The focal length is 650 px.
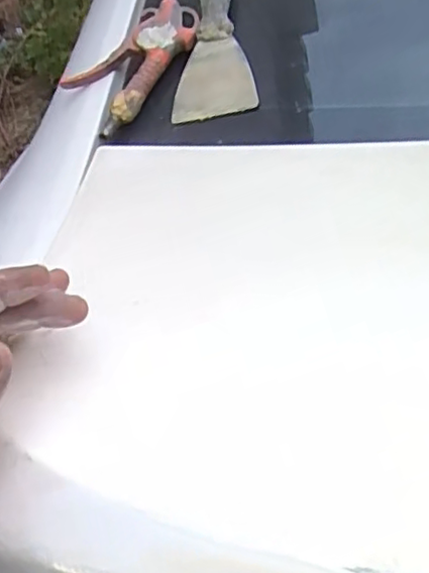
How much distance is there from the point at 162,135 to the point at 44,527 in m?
0.350

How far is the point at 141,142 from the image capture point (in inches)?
20.73

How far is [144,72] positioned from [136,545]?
1.406ft

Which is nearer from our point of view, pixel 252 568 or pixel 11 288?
pixel 252 568

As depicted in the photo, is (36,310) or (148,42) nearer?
(36,310)

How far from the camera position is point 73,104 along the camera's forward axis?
0.598m

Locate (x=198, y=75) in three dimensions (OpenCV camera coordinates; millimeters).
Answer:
(-14, -189, 568)

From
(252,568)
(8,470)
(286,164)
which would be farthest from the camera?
(286,164)

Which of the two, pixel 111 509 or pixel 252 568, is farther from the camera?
pixel 111 509

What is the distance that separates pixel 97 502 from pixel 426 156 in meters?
0.307

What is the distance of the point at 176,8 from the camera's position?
1.984ft

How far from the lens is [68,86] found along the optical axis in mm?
593

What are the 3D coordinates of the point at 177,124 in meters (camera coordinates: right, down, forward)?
(-0.032, -0.139, 0.545)

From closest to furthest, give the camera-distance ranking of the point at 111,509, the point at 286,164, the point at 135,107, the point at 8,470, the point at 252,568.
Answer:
the point at 252,568 → the point at 111,509 → the point at 8,470 → the point at 286,164 → the point at 135,107

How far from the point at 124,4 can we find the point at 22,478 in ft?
1.899

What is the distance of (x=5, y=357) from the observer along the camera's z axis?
0.264m

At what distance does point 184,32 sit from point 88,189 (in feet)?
0.614

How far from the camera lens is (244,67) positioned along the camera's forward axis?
54.4 cm

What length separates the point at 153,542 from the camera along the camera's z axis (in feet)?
0.790

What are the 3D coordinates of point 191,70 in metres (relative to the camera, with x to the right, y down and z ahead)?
(-0.021, -0.196, 0.574)

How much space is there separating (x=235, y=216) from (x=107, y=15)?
384 millimetres

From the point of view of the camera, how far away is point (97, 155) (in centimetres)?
53.0

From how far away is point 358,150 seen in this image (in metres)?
0.456
